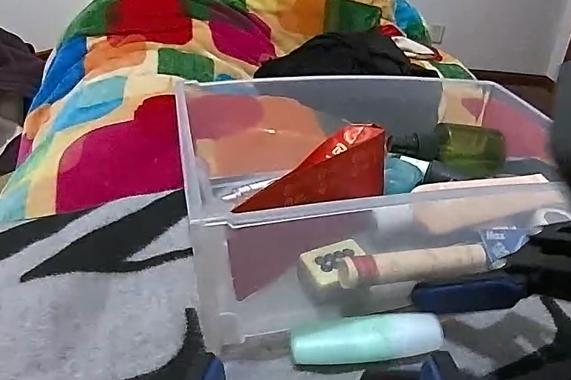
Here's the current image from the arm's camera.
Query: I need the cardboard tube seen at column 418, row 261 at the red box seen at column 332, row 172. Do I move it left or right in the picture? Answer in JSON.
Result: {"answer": "left"}
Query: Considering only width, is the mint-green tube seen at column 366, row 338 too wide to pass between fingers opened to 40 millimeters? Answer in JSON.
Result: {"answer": false}
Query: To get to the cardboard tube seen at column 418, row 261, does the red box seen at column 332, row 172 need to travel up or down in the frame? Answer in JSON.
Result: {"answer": "down"}
